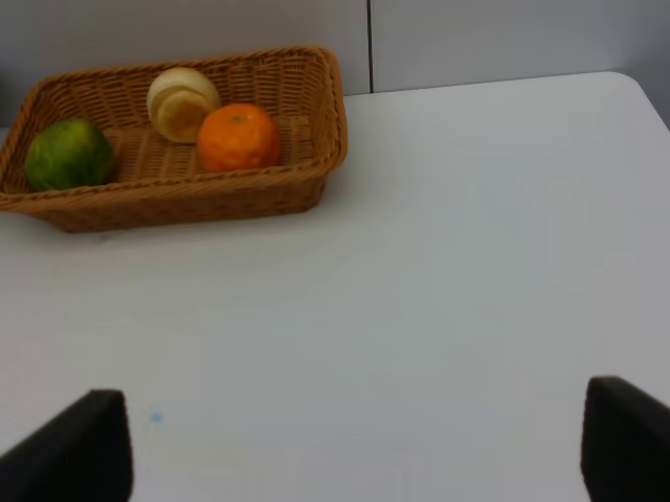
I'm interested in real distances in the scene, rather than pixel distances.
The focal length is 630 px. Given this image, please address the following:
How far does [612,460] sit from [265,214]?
41.8cm

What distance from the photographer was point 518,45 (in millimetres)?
592

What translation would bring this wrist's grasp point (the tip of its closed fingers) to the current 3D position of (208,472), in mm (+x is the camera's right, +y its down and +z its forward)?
(-76, 95, 247)

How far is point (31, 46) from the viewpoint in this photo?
0.583 meters

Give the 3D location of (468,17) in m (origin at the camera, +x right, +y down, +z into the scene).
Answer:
(0.121, -0.213, 0.568)

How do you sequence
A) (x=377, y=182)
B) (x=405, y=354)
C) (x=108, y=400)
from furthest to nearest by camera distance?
1. (x=377, y=182)
2. (x=405, y=354)
3. (x=108, y=400)

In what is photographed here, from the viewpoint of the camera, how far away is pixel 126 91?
0.583m

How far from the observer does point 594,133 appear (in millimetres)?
552

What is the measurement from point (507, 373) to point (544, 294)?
7.2 cm

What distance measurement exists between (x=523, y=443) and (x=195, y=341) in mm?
220

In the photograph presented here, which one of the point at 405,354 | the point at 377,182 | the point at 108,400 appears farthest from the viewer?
the point at 377,182

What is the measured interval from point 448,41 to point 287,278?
28.4 centimetres

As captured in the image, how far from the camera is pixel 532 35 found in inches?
22.97

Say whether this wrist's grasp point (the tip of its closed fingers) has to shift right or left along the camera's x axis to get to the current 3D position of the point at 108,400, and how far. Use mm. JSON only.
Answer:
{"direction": "left", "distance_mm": 44}

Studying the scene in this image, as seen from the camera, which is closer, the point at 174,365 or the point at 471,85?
the point at 174,365

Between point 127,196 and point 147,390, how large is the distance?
0.141 metres

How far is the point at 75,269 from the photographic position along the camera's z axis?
48.8 centimetres

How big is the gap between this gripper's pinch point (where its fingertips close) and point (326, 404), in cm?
27.8

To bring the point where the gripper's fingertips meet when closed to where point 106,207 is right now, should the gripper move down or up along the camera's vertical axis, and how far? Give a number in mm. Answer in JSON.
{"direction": "up", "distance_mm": 67}

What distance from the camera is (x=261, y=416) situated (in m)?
0.389

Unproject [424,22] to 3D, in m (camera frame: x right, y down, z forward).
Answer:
(0.082, -0.209, 0.571)

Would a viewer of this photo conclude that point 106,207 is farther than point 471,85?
No

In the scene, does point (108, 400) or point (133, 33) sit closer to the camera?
point (108, 400)

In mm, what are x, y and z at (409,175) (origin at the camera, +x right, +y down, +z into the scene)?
(65, -68, 534)

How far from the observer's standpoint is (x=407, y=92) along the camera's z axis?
61.9cm

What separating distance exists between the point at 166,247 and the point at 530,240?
10.96 inches

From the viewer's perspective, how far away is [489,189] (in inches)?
20.20
